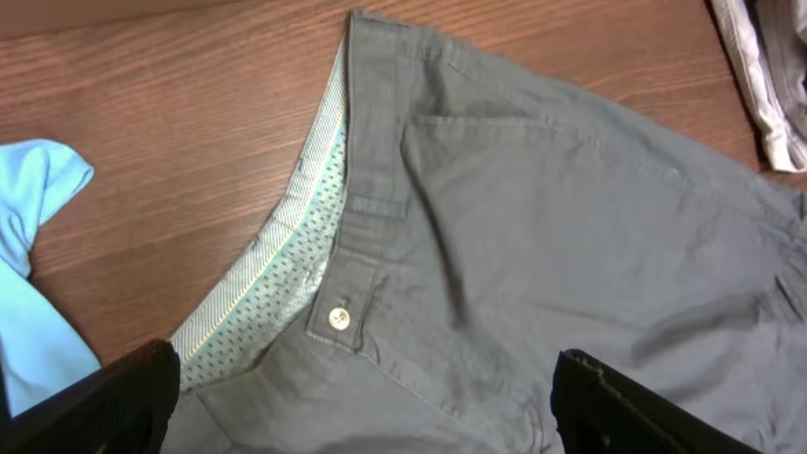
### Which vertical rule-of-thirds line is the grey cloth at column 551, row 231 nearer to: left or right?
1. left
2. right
2.

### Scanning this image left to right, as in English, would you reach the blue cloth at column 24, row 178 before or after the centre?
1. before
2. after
1.

